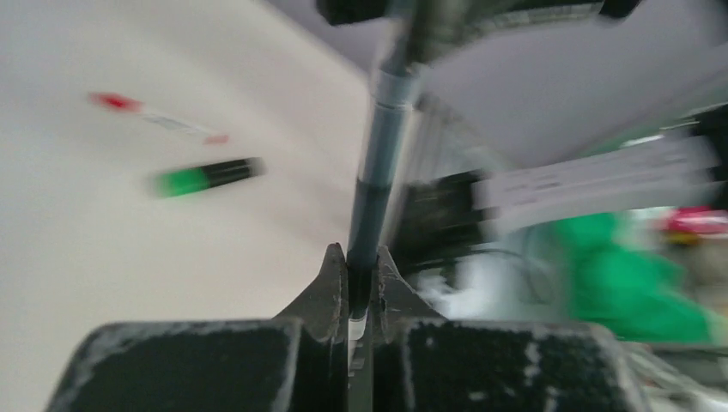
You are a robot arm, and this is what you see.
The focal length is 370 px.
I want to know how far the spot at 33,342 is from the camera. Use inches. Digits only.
12
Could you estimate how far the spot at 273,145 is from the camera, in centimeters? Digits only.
49
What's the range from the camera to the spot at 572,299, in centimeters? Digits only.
66
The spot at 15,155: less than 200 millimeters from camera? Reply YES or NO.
NO
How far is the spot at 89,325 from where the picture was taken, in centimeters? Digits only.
32
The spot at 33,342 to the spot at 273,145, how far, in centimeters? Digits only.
31
